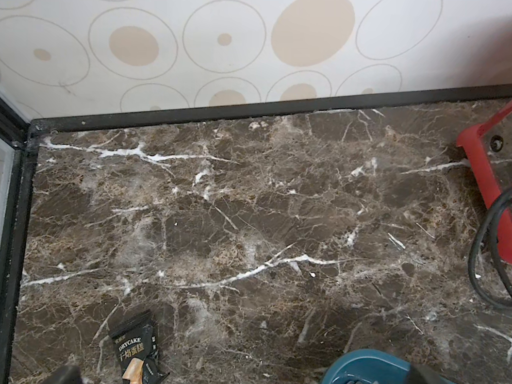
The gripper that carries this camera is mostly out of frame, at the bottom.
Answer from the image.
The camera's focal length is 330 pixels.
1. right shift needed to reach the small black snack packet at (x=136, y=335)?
No.
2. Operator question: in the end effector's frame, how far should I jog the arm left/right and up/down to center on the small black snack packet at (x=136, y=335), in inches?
Shift 4.7 inches to the left and 7.9 inches down.
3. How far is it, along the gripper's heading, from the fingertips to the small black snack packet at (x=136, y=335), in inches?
The small black snack packet at (x=136, y=335): 7.7 inches.
